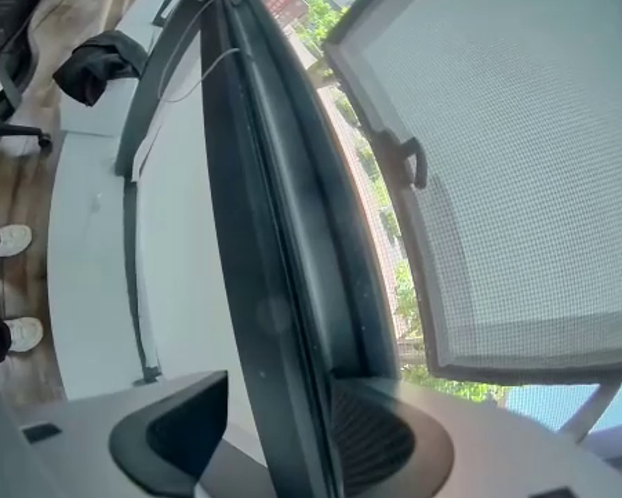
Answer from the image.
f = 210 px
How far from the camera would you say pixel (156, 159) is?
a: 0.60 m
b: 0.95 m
a: 0.60 m
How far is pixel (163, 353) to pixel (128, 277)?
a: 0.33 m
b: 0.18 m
a: 0.33 m
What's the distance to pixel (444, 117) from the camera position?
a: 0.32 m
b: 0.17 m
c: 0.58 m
a: 0.32 m
